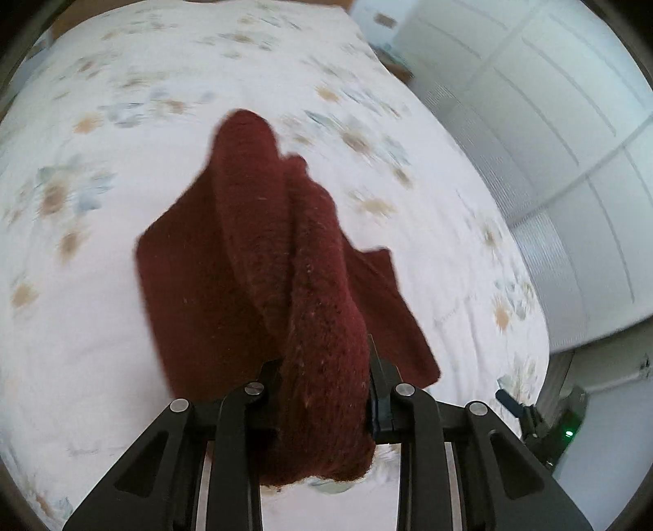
1. From the camera, how far is the spot at [492, 153]?
1) 37.5 inches
2) 17.1 inches
1
2. I want to know how far the dark red knitted garment @ [323, 327] is from the camera.
1) 3.0 inches
2) 11.2 inches
3) 1.5 inches
4) 5.8 inches
1
3. Which one is more in the foreground, the spot at [497, 164] or the spot at [518, 339]?
1) the spot at [518, 339]
2) the spot at [497, 164]
1
4. If I'm looking through this camera, how far away is the spot at [232, 72]?
1) 16.0 inches
2) 10.0 inches
1
